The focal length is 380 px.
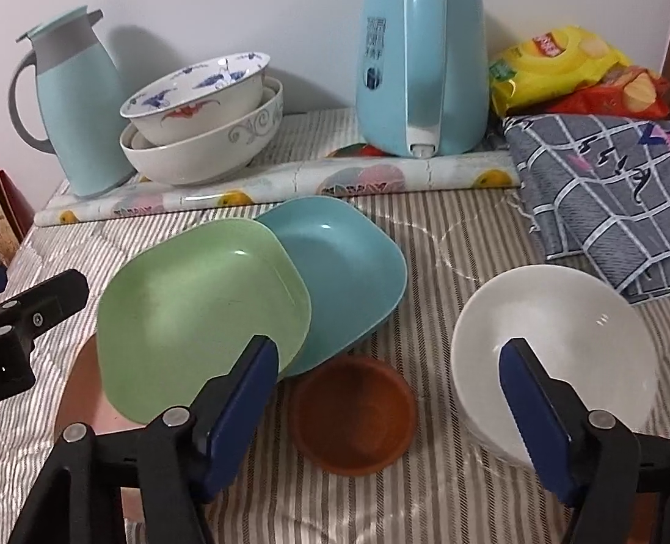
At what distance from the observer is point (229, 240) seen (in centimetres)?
26.5

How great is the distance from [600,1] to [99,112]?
2.175ft

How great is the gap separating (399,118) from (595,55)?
24.1cm

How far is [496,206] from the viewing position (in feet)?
1.038

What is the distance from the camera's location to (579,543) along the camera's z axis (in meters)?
0.039

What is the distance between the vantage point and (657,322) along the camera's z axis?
0.213 meters

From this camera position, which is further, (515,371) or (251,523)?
(251,523)

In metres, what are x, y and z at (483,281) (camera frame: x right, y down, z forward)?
(0.112, 0.008, 0.270)

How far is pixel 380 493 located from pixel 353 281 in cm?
15.0

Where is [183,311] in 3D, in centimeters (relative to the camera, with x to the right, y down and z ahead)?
(-10.8, 2.9, 25.2)

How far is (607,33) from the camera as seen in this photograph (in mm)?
340

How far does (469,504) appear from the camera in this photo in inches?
6.85

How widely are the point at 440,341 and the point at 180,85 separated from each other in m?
0.428

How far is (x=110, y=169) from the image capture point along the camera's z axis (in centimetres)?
40.9

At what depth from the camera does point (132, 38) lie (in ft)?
1.283

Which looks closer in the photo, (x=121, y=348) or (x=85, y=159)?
(x=121, y=348)

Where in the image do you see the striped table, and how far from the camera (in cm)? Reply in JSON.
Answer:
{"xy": [442, 531], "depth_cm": 16.8}

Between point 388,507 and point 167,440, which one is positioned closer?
point 167,440
